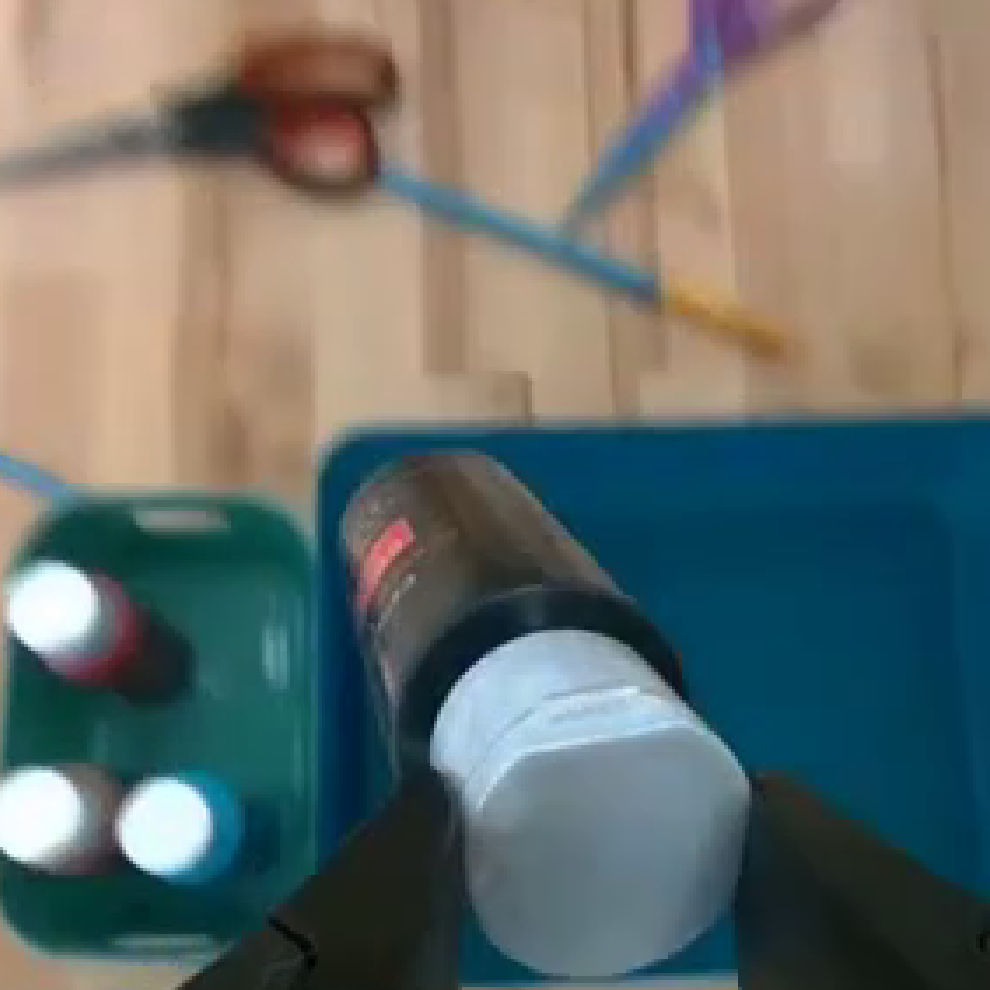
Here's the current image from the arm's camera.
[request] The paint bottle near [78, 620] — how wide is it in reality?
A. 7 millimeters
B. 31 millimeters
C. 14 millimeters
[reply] B.
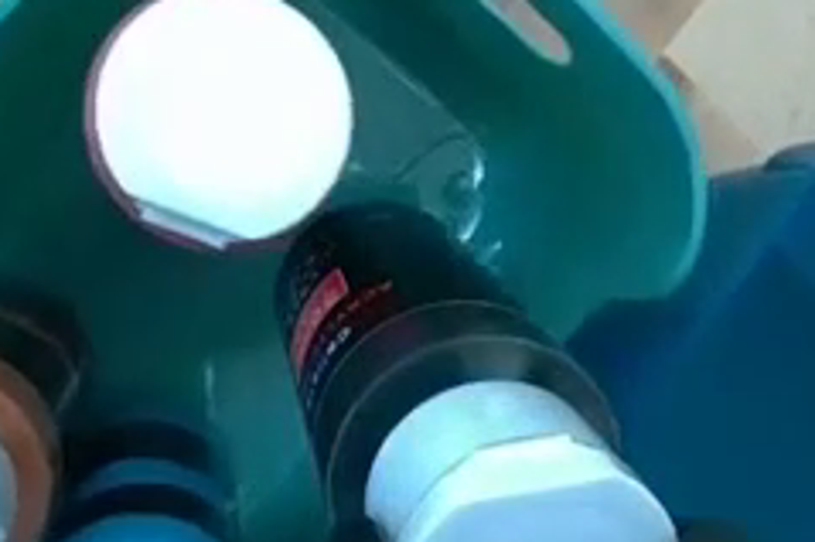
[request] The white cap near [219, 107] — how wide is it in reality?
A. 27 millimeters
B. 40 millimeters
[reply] A.
